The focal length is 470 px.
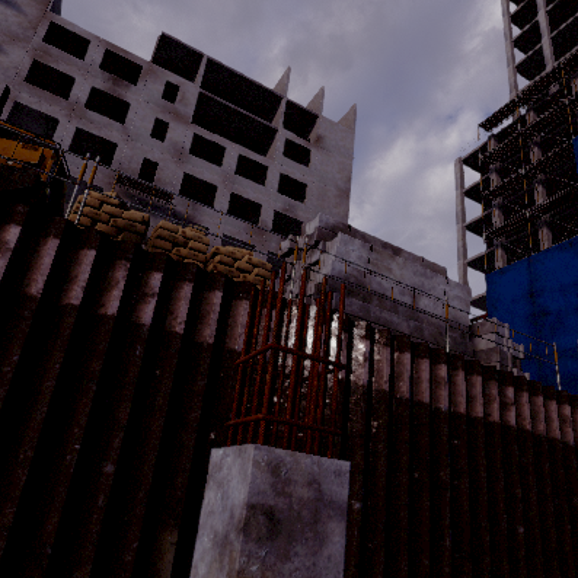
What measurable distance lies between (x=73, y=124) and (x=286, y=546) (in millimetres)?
37013

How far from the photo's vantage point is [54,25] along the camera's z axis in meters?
35.7

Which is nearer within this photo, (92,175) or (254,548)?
(254,548)

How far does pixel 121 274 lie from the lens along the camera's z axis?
22.4 feet

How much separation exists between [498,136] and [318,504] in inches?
1968

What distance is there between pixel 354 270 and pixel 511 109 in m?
41.2

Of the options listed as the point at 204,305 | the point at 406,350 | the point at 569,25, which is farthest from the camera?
the point at 569,25

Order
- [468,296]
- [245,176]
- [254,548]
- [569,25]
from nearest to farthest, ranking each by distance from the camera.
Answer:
[254,548] < [468,296] < [245,176] < [569,25]

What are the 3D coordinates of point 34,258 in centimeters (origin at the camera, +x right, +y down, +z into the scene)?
(-355, -41, 643)

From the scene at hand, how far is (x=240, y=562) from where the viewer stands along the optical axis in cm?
209

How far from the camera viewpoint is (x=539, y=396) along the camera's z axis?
35.2 feet

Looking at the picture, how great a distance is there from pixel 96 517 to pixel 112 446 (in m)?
0.87

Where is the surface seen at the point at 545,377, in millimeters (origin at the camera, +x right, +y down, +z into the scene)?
(16890, 5973, 30913)

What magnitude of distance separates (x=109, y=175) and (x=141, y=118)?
19.6 ft

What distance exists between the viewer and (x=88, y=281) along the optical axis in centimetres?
658

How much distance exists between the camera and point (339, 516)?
7.92ft

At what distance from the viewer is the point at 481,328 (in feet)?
38.8

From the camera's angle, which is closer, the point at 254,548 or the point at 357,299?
the point at 254,548

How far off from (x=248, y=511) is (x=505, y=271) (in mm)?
38466

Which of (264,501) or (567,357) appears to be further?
(567,357)

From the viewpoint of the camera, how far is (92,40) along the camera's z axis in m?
36.6

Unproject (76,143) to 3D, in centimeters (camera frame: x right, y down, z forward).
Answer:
(-1621, -1095, 3578)

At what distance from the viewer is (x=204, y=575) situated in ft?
7.68
